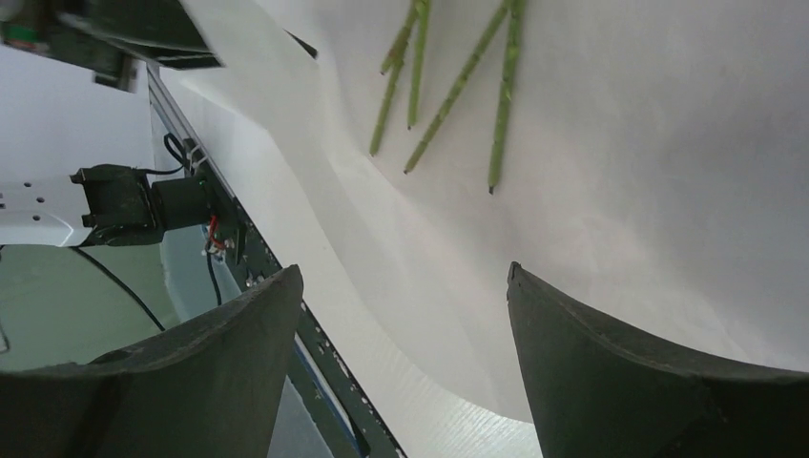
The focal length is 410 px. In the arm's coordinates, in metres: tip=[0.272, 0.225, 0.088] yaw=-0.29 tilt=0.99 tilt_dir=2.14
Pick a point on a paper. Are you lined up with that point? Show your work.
Paper: at (644, 209)
Going straight down, the gripper lands at: (527, 231)
Gap right in the picture ~ 0.050 m
Gap up in the picture ~ 0.021 m
Picture right, in the arm's axes = (cos(yaw), sin(yaw)) = (cos(-0.29), sin(-0.29)) = (0.958, -0.286)
Picture up, in the arm's axes = (-sin(yaw), cos(yaw)) = (0.286, 0.958)
Move = gap right * picture right + gap up * picture up = 0.050 * (0.958, -0.286) + 0.021 * (0.286, 0.958) = (0.054, 0.006) m
Goal = tip + move = (0.272, 0.225) + (0.054, 0.006) = (0.326, 0.231) m
Distance to move = sqrt(0.054**2 + 0.006**2) = 0.054 m
Lined up (within 0.02 m)? 0.054 >= 0.02, so no
